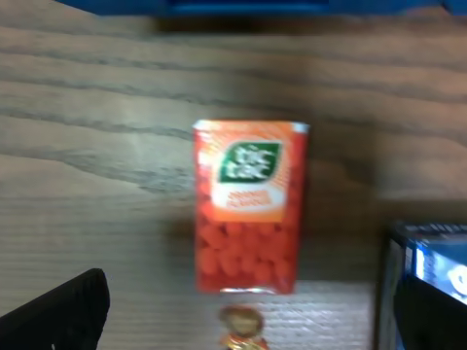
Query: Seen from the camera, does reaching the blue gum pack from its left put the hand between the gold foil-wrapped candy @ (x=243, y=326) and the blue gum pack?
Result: yes
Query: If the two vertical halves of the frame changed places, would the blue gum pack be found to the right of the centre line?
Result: no
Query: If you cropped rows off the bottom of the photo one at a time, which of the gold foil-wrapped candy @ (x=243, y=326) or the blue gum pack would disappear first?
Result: the gold foil-wrapped candy
